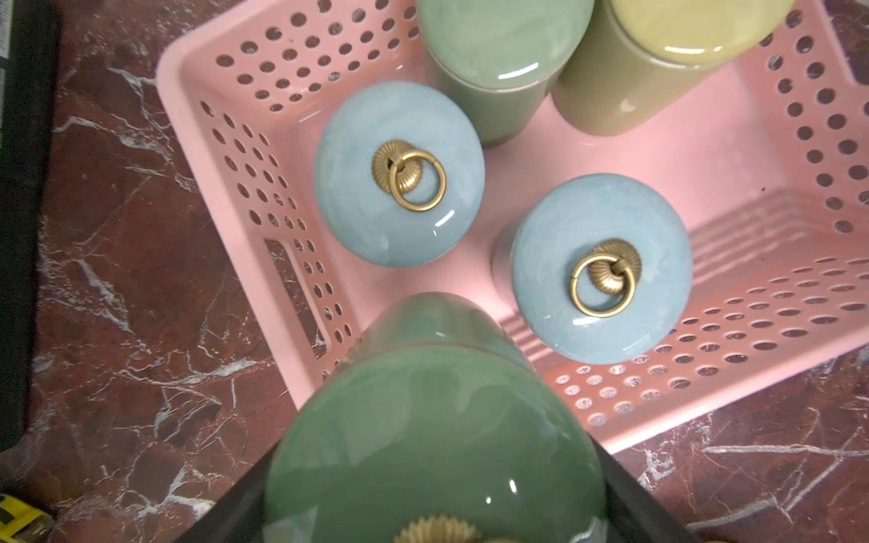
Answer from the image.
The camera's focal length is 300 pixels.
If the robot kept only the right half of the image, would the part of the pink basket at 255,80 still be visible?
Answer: No
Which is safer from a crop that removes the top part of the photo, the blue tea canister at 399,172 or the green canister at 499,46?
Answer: The blue tea canister
